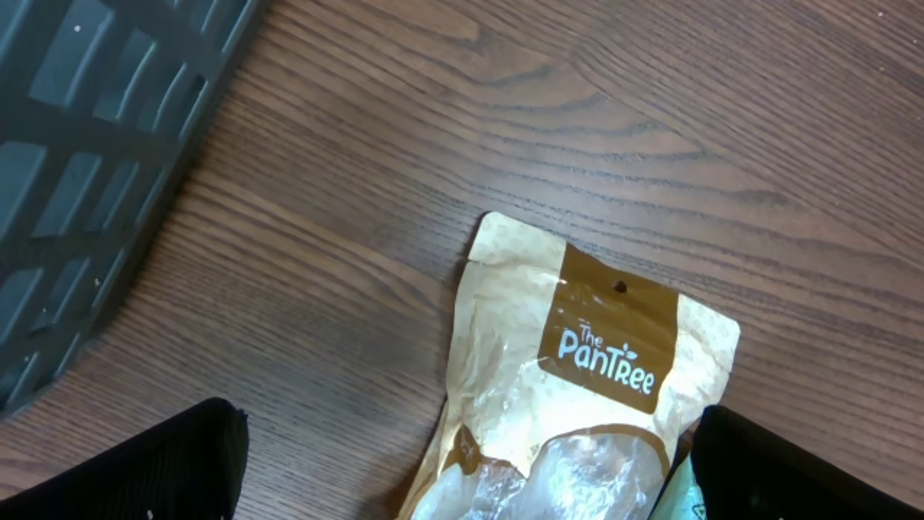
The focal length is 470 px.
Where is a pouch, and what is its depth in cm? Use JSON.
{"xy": [578, 377], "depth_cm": 21.3}
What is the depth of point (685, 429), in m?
0.239
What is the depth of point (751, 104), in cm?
24.4
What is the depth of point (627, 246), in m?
0.244
